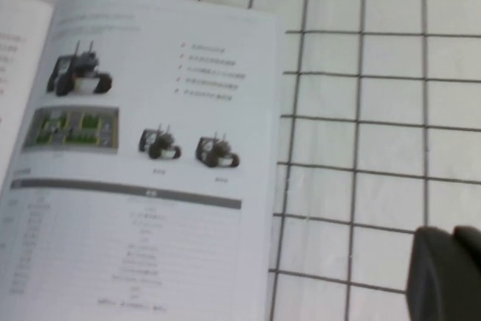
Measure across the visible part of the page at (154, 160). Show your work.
Physical span ≈ 20.7 cm
Endpoints: (15, 151), (275, 168)
Span in the image = √((275 - 15)² + (168 - 151)²) = 261 px
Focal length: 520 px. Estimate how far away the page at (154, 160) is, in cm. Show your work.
Distance = focal length · physical span / span in the image = 520 · 20.7 / 261 = 41.2 cm
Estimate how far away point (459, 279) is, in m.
0.092
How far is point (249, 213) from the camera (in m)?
0.381
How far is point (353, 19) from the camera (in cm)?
44.8
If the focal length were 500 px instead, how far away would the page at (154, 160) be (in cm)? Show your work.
Distance = focal length · physical span / span in the image = 500 · 20.7 / 261 = 39.7 cm
